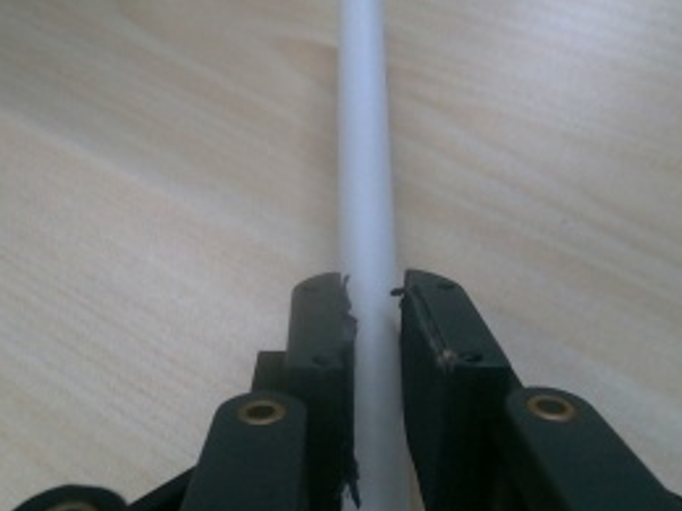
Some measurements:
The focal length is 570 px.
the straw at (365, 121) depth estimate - 5 inches.
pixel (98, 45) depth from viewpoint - 7 inches.
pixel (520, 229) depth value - 5 inches.
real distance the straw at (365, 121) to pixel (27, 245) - 3 inches.
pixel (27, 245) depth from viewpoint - 5 inches.
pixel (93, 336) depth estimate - 5 inches.
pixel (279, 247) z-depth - 5 inches.
